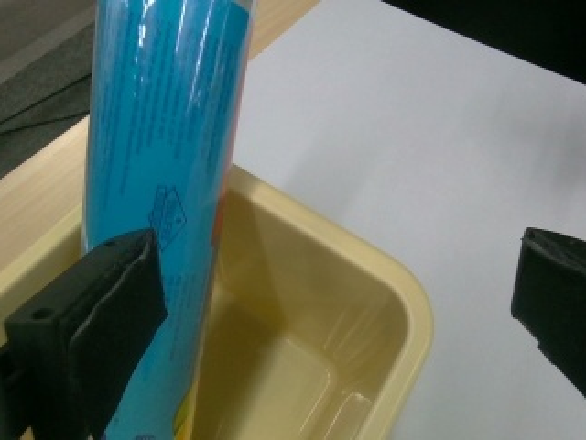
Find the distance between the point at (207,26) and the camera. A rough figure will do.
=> 142 millimetres
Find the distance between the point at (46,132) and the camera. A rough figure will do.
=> 1220 millimetres
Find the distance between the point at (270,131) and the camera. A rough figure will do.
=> 418 millimetres
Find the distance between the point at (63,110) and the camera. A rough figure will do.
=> 1265 millimetres
